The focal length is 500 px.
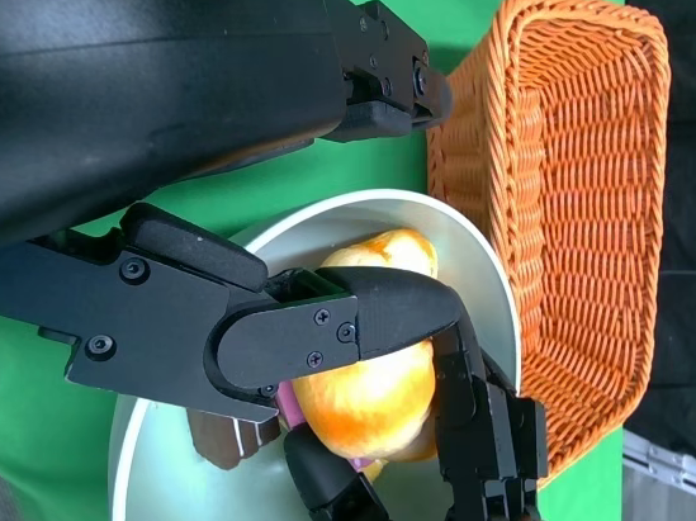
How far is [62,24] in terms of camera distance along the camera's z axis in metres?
0.062

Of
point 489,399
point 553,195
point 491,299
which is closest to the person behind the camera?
point 489,399

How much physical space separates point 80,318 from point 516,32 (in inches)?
9.03

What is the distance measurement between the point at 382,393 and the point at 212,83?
145 millimetres

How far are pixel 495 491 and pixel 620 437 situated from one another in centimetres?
48.1

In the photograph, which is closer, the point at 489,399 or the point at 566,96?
the point at 489,399

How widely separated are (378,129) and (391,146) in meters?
0.173

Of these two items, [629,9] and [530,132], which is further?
[530,132]

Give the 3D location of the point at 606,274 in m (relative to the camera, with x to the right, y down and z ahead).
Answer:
(0.205, 0.011, 0.386)

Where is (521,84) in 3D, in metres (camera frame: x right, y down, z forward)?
(0.126, -0.128, 0.355)

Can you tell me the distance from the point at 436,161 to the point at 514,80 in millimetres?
82

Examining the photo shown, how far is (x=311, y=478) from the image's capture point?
0.217m

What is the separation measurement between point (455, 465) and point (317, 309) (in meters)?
0.124

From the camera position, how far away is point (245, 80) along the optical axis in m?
0.082

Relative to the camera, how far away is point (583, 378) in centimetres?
39.8

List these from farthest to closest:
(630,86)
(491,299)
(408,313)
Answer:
(630,86) → (491,299) → (408,313)

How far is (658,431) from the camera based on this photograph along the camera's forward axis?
903 mm

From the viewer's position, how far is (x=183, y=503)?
8.69 inches

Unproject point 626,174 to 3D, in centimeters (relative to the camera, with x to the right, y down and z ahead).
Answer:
(20.7, -6.4, 36.0)

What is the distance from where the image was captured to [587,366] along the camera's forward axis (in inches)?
15.77

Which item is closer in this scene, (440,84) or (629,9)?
(440,84)

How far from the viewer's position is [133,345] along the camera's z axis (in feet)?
0.321

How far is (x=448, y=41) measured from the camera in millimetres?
328
